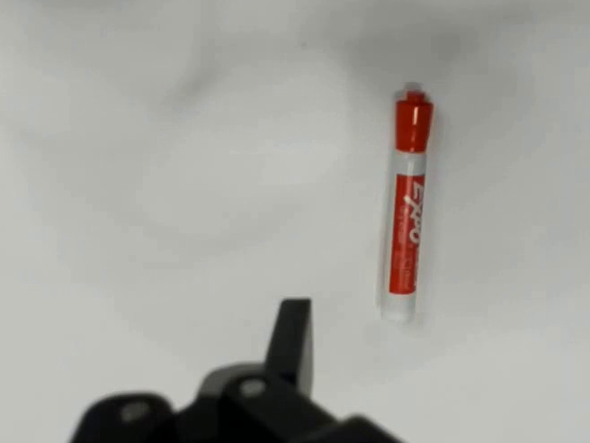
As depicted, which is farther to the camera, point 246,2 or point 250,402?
point 246,2

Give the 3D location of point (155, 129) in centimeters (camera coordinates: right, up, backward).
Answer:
(-7.1, 4.7, -35.0)

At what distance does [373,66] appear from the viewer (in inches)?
12.83

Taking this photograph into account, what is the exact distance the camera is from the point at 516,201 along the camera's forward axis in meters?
0.338

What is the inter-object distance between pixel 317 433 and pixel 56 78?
0.298m

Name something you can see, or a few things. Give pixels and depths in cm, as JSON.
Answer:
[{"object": "pen", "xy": [406, 225], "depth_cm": 33.4}]

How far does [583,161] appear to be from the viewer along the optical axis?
1.075 feet

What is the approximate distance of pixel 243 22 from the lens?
328mm

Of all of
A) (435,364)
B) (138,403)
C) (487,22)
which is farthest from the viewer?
(435,364)

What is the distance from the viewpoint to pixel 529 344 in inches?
14.36

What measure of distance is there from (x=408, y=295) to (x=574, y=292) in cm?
9.4

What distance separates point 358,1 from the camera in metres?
0.318

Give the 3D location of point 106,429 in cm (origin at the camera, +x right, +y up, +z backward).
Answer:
(-2.9, -3.3, -10.5)

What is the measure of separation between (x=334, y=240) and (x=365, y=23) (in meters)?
0.113

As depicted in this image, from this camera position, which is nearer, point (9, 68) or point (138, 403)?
point (138, 403)

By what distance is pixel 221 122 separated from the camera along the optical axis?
0.344m

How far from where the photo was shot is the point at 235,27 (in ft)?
1.078

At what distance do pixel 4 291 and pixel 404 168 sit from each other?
0.773 feet
